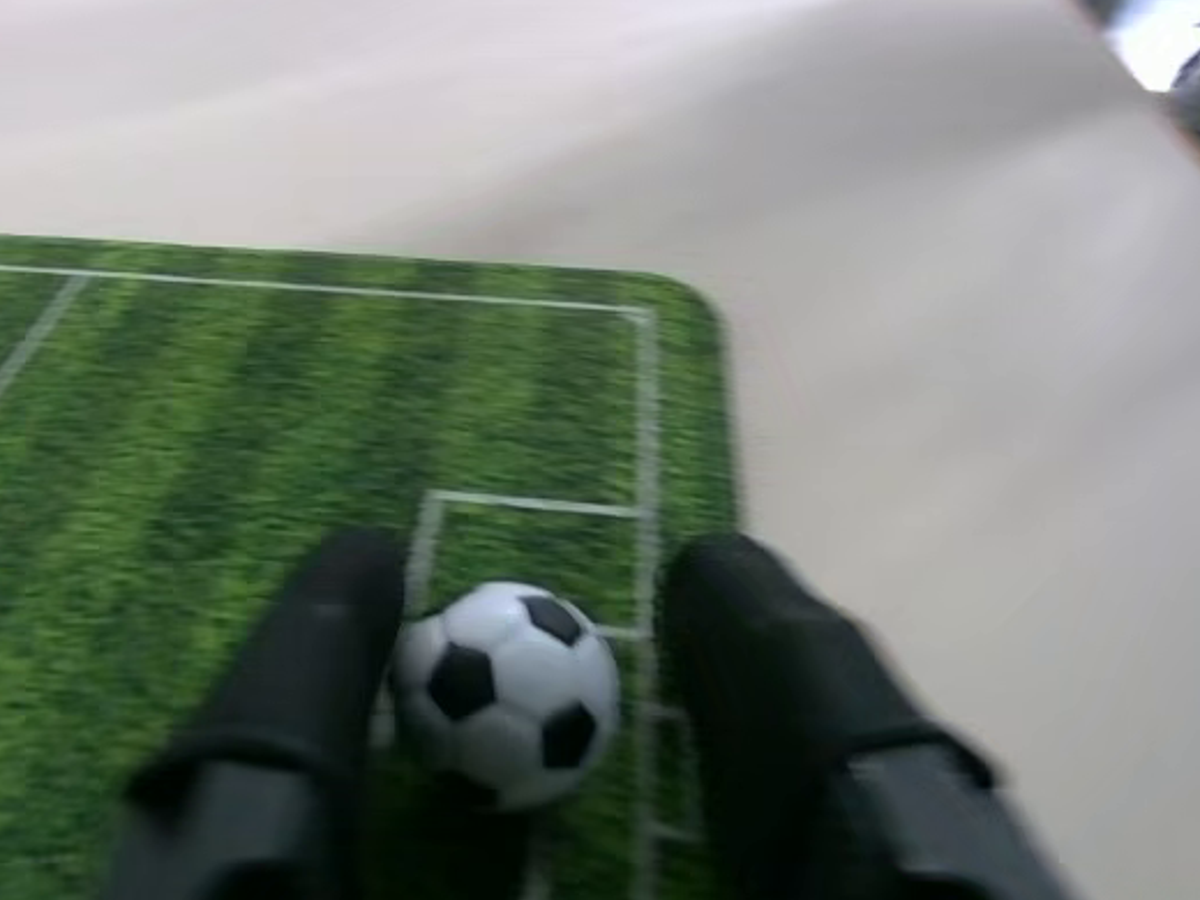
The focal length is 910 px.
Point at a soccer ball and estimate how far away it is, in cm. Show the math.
Position in the image: (504, 693)
Endpoints: (411, 624), (601, 751)
Apparent size = sqrt((601 - 411)^2 + (751 - 624)^2) = 229 px
True size: about 2.7 cm
Depth = focal length * true size / apparent size = 910 * 2.7 / 229 = 10.7 cm
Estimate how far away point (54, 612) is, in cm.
12.6
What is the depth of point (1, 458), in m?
0.150
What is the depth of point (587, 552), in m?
0.129
